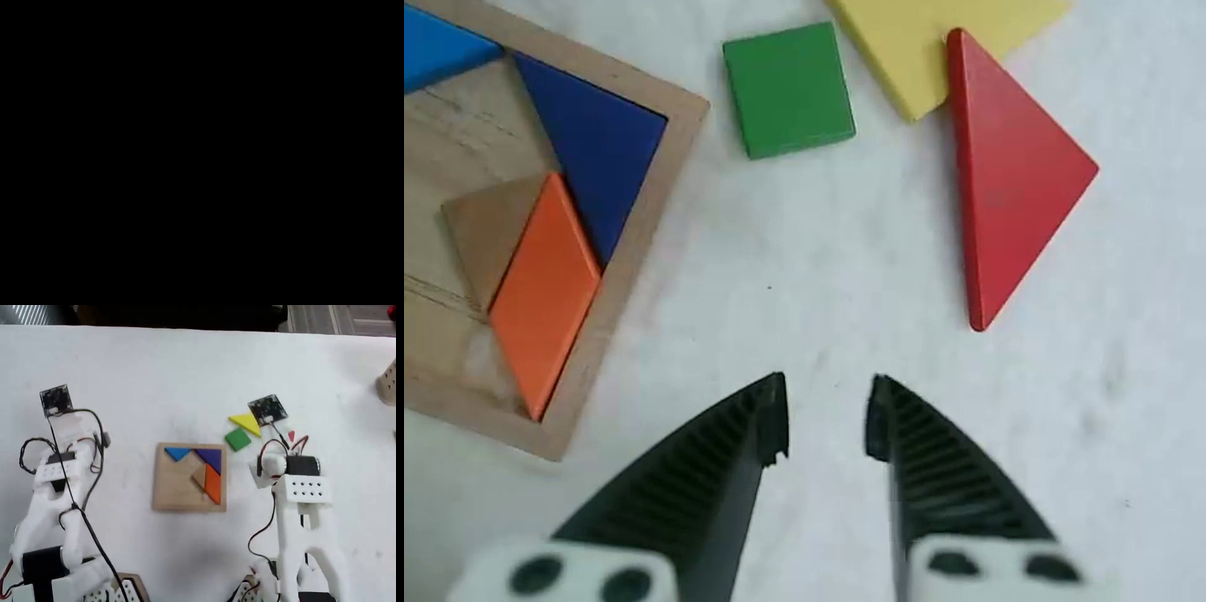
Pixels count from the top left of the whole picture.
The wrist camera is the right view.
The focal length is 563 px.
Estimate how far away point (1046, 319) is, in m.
0.201
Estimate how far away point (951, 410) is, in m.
0.199
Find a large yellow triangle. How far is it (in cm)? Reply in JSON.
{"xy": [930, 44], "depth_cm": 18.2}
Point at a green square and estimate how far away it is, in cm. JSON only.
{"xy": [788, 90], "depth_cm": 17.7}
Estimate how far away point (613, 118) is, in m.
0.171
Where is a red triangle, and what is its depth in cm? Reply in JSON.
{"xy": [1008, 175], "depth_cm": 18.4}
